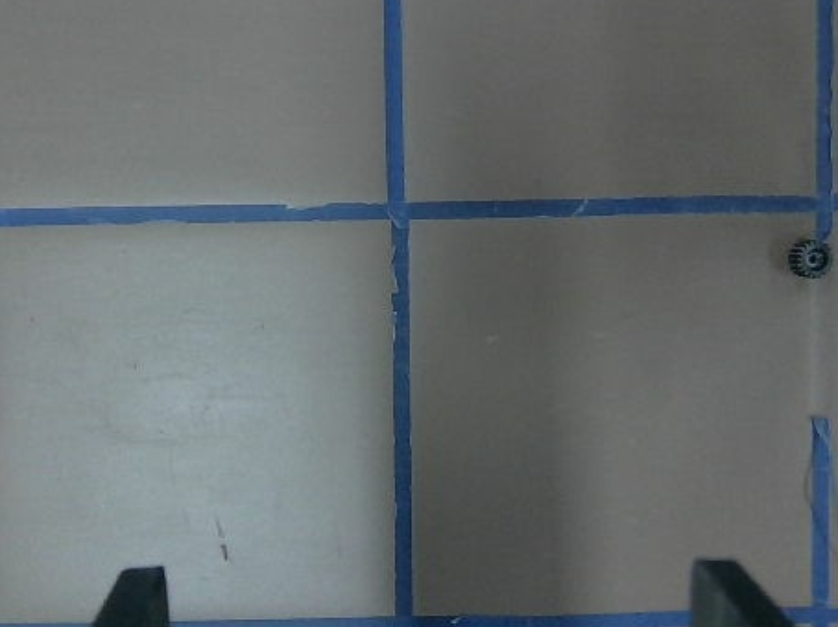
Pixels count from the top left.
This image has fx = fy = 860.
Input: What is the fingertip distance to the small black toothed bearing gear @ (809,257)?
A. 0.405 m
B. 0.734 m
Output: A
